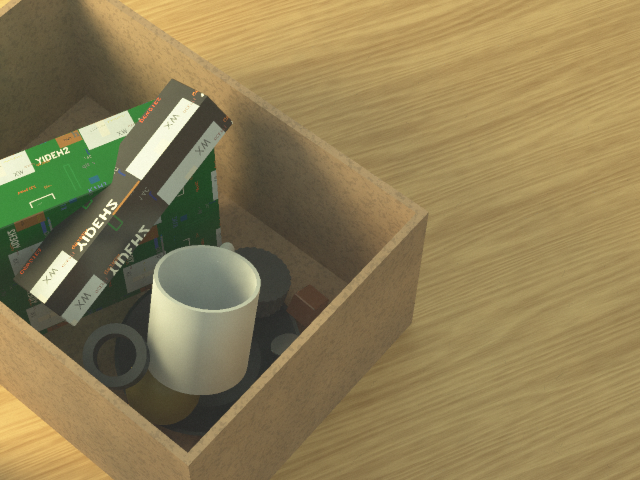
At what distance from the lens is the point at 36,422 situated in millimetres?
1114

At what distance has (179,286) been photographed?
1.06 meters

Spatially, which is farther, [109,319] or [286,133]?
[109,319]

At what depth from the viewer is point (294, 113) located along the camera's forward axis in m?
1.28

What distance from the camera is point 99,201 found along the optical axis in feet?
3.37

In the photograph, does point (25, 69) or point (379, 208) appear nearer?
point (379, 208)

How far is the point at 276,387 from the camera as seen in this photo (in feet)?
3.19

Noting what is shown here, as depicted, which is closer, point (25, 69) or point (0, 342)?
point (0, 342)

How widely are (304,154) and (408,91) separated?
0.25m

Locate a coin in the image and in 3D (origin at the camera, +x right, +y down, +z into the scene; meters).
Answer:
(282, 343), at (-0.030, 0.083, 1.125)

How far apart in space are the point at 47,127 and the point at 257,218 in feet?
0.70

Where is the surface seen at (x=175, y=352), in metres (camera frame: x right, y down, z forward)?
(-0.105, 0.082, 1.016)

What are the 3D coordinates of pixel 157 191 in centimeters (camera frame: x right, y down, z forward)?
(-12.0, -3.6, 103.0)

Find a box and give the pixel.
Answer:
(125,202)

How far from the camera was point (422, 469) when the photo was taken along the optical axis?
3.606ft

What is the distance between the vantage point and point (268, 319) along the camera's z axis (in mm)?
1149

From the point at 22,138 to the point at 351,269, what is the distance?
0.32 metres

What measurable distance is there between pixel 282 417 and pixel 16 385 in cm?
22.2

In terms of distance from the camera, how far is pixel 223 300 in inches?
42.29
